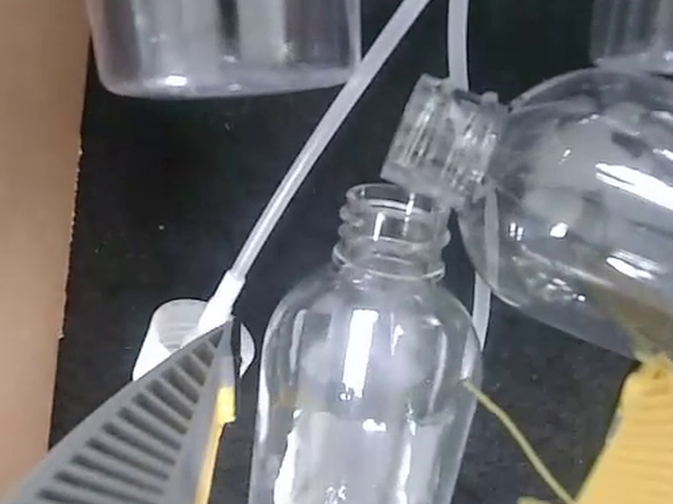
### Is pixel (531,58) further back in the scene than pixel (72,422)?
No.

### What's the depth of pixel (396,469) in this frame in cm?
12 centimeters.

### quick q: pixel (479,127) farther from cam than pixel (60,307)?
No.

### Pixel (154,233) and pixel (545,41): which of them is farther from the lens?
Pixel (154,233).

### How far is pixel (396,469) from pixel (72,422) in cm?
11 centimeters.

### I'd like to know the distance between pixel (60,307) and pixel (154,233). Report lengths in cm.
3 centimeters.

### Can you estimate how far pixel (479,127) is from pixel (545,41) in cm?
3 centimeters.

